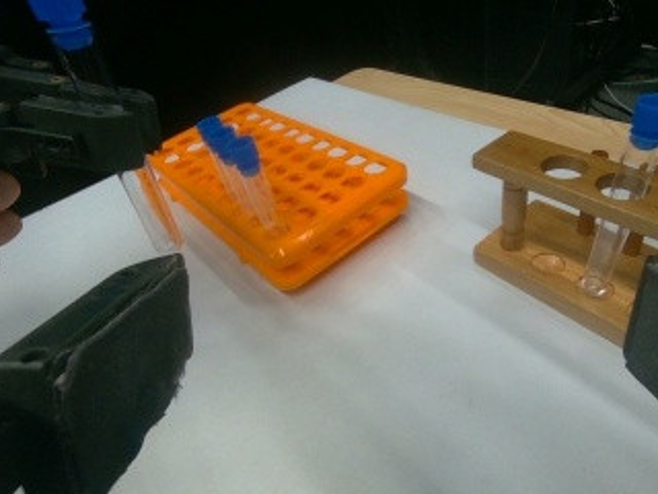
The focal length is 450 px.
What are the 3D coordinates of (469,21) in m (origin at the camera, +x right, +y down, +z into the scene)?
(0.458, -0.732, 1.415)

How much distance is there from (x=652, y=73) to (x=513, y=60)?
0.702 metres

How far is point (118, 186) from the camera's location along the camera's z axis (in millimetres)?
511

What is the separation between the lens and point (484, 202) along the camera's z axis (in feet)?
1.130

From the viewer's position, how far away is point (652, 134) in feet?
0.571

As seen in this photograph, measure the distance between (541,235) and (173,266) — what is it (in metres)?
0.260

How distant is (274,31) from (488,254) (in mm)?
1220

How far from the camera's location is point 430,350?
0.256m

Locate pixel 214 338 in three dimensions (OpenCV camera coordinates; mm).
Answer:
(-75, 61, 304)

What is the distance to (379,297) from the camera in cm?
29.7

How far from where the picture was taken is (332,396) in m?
0.250

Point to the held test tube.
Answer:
(147, 202)

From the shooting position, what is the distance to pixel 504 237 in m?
0.276

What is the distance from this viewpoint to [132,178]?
0.632 feet

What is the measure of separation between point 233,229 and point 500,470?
0.718 feet

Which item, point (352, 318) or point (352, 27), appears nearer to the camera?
point (352, 318)

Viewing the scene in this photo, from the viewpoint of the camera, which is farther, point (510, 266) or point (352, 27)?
point (352, 27)

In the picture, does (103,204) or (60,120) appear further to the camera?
(103,204)
